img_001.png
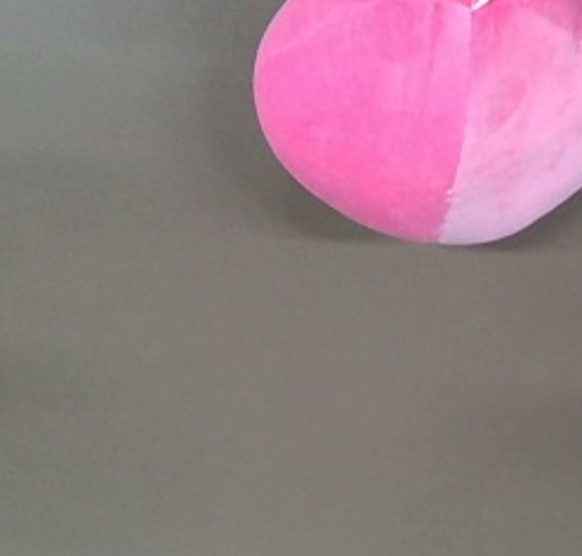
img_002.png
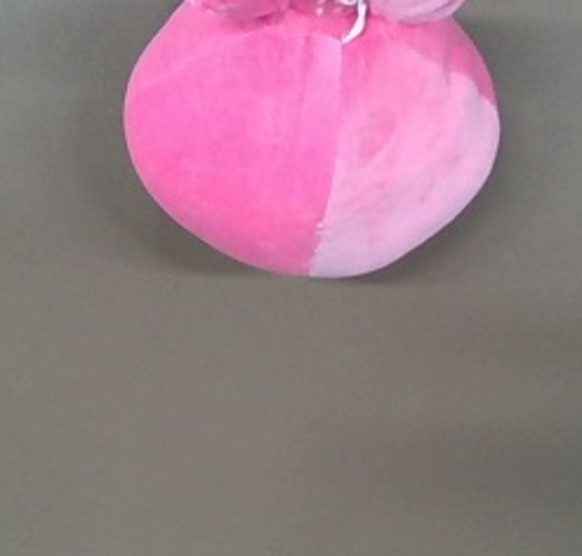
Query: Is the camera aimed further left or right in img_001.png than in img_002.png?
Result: left
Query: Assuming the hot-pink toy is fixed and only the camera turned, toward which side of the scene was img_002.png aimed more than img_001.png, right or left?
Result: right
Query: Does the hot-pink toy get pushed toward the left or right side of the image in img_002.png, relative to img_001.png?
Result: left
